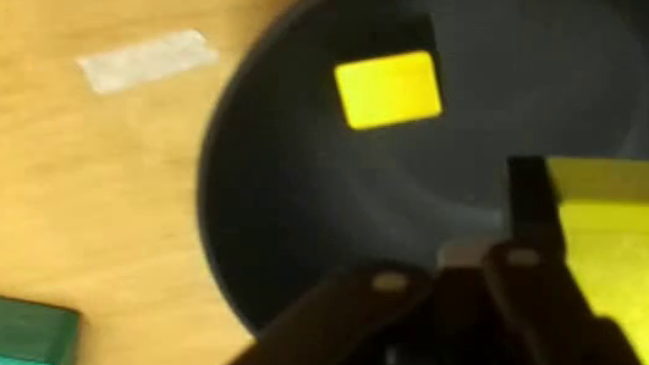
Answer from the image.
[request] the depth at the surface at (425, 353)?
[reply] 11.7 centimeters
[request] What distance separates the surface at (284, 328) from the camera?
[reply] 11.1 centimeters
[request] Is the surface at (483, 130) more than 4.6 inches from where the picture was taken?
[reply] yes
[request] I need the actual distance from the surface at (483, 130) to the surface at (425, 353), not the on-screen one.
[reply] 18.1 centimeters
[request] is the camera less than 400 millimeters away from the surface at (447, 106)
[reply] yes
